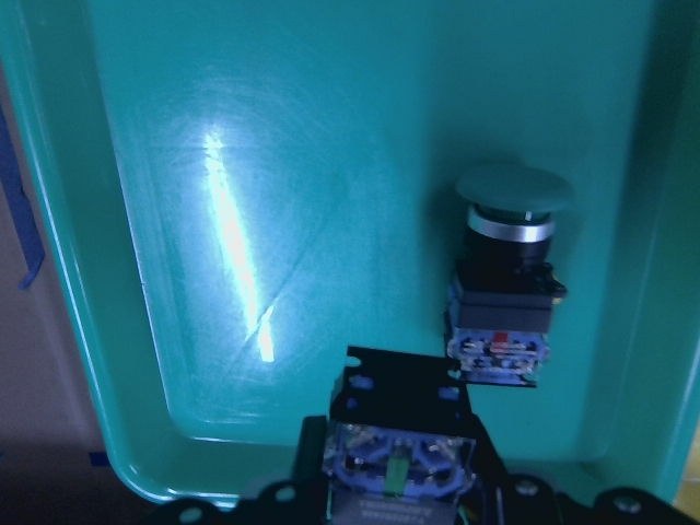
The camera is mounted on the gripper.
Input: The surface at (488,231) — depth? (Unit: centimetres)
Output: 17.2 centimetres.
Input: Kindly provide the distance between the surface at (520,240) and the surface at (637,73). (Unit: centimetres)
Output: 7.2 centimetres.
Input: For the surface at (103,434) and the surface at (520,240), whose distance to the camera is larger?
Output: The surface at (103,434).
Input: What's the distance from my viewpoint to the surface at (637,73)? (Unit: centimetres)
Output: 17.5 centimetres.
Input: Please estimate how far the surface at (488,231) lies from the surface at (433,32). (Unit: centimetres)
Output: 7.1 centimetres.
